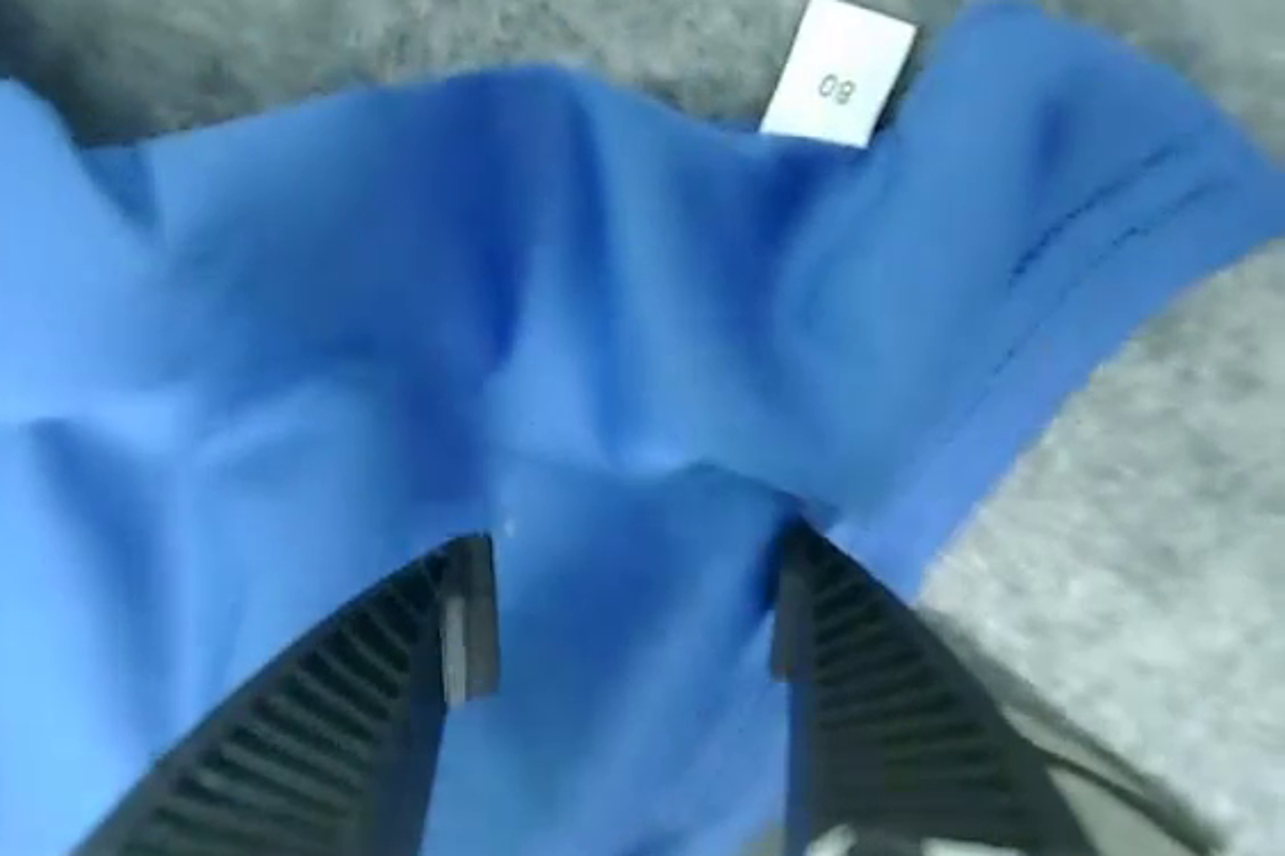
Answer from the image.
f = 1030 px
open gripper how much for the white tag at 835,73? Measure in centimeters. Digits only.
1.4
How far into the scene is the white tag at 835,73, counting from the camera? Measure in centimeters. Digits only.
12.7
